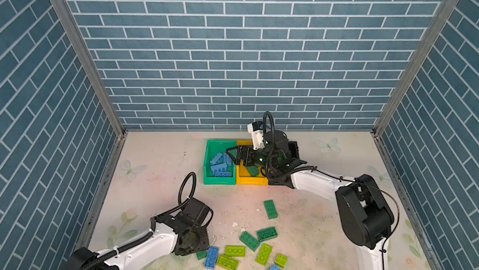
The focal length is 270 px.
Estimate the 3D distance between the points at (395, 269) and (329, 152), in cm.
49.6
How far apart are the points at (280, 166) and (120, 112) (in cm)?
79.9
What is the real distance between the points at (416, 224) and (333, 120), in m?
0.527
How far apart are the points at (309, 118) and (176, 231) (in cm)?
83.7
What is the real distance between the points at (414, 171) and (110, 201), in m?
1.154
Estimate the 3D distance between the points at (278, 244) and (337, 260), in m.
0.194
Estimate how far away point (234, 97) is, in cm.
113.4
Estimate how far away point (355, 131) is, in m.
1.270
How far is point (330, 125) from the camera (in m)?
1.267
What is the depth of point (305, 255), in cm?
88.2
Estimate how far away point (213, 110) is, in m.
1.183
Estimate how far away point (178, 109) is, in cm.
118.3
